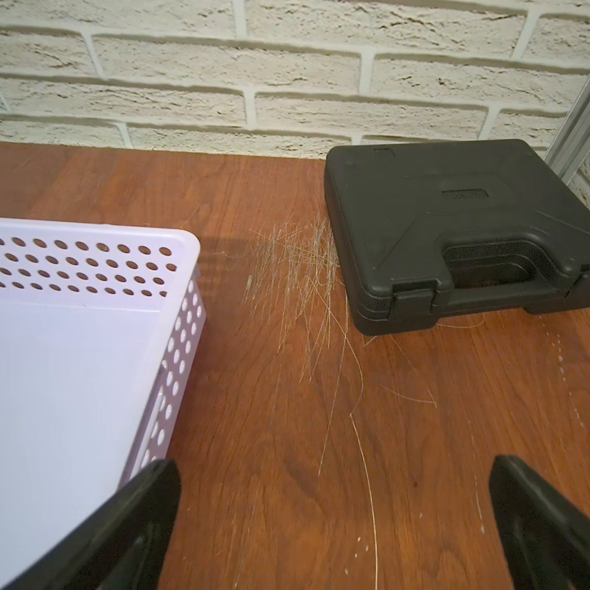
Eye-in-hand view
From the fingertips, how far forward (along the gripper axis) is the basket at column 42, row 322? Give it in mm. Return JSON.
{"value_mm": 163}
If I wanted my jaws lined up with the basket, how far would I slide sideways? Give it in mm. Return JSON. Use signs: + is right.
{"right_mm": -239}
What's the distance from the claw tips to the black case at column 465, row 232? Give it in mm. Return JSON.
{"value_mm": 223}
